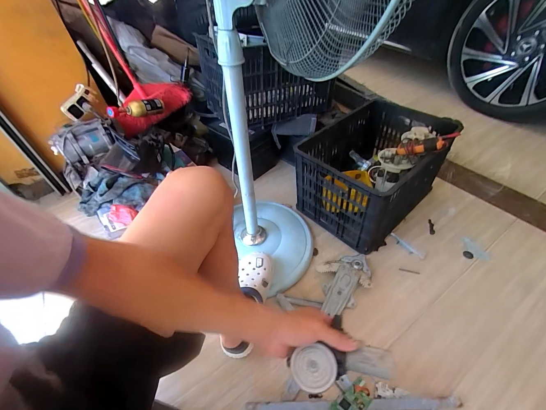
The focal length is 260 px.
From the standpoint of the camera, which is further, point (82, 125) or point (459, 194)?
point (459, 194)

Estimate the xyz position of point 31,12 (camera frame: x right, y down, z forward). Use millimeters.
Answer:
(-749, -597, 806)

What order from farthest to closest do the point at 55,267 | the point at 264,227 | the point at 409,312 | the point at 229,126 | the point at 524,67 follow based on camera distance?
the point at 524,67, the point at 264,227, the point at 409,312, the point at 229,126, the point at 55,267

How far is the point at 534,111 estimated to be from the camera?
1.20 metres

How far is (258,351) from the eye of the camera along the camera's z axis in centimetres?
64.6

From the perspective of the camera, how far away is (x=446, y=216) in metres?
0.92

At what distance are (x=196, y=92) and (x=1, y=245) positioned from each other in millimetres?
1239

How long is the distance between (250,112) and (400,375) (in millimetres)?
878

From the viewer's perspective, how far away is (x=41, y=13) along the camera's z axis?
819 millimetres

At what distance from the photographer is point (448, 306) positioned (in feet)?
2.31

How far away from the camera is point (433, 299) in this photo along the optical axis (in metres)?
0.72

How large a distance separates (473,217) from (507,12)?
1063mm

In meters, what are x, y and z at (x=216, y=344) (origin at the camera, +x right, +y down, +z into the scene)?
(-0.144, 0.357, 0.665)

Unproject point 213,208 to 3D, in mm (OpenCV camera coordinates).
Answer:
(-90, 6, 394)

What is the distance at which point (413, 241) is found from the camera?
870 mm

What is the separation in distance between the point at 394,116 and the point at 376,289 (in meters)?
0.65

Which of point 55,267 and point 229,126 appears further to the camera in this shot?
point 229,126

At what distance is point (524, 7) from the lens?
116.1 centimetres

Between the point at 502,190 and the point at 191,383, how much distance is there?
1.25m

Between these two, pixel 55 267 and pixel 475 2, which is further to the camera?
pixel 475 2

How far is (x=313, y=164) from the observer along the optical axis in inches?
30.85

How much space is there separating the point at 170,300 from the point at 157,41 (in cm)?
116.6

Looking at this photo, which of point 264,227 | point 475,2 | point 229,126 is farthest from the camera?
point 475,2
